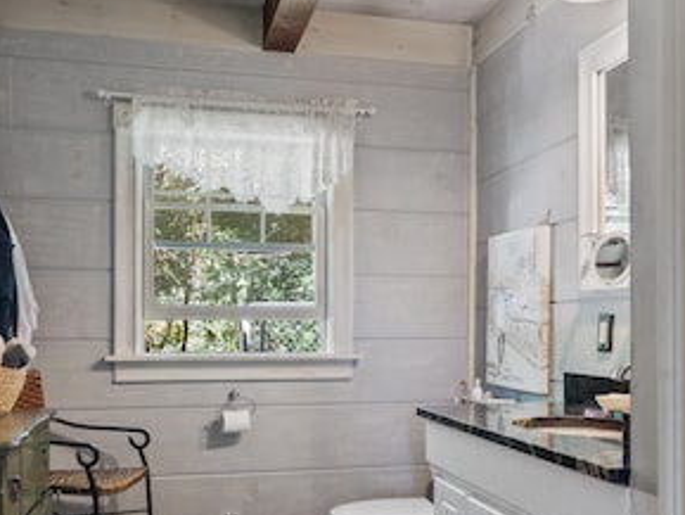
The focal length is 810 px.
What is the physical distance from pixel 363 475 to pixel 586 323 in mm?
1329

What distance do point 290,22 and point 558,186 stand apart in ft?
4.13

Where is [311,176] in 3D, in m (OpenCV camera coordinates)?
(-0.13, -0.34, 3.59)

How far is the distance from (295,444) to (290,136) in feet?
4.41

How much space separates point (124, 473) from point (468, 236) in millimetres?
1815

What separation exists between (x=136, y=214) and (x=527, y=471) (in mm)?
2129

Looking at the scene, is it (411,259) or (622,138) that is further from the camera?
(411,259)

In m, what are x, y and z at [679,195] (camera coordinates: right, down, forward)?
(0.57, -0.10, 1.38)

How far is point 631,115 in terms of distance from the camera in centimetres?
152

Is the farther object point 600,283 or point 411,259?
point 411,259

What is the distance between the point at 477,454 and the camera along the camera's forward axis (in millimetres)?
2272

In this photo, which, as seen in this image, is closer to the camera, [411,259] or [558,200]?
[558,200]

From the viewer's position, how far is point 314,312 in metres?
3.67

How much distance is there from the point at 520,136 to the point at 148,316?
5.66ft

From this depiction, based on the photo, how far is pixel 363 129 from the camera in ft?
12.2

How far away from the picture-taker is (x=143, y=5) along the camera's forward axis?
3.53 meters

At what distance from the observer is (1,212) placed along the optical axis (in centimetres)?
311

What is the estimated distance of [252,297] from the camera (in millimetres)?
3629

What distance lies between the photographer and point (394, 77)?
3751mm

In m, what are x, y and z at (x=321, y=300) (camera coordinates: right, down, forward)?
(-0.09, 0.20, 3.68)

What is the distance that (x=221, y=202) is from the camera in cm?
364
